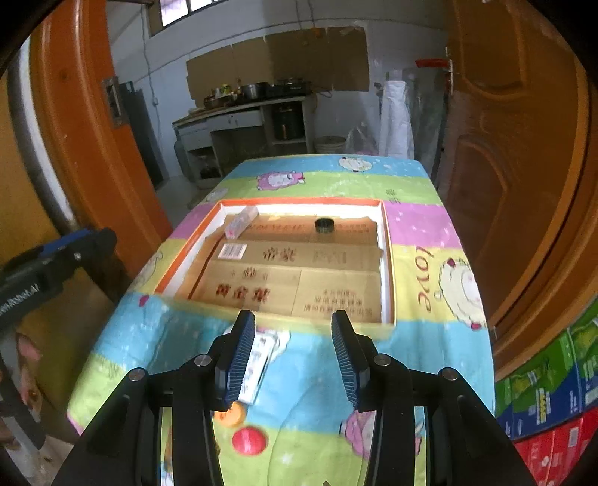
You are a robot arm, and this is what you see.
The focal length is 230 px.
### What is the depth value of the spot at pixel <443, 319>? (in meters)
About 0.224 meters.

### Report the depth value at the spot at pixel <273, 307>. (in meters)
About 0.272 meters.

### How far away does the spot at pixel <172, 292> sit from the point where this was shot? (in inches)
About 12.0 inches.

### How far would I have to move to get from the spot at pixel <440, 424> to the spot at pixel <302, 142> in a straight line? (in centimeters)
About 191.2 centimeters.

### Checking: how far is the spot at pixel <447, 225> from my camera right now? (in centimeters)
About 34.3 centimeters.

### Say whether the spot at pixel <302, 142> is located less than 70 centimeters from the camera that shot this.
No.

